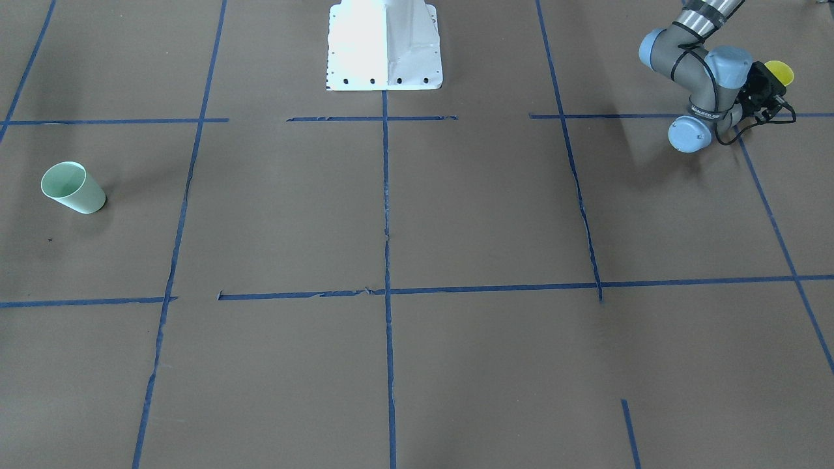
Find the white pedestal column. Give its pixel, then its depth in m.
(374, 45), 1.001 m
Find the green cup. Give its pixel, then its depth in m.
(69, 183), 0.852 m
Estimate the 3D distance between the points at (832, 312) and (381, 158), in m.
0.923
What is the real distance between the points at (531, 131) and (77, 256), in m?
0.943
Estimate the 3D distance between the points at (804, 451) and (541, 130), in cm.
74.7
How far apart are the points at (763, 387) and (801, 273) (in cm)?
26.1
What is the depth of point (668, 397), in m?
0.780
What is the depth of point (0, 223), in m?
0.852
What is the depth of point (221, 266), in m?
0.842
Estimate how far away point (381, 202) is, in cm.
91.5
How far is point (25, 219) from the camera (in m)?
0.855
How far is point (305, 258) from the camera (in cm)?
85.2
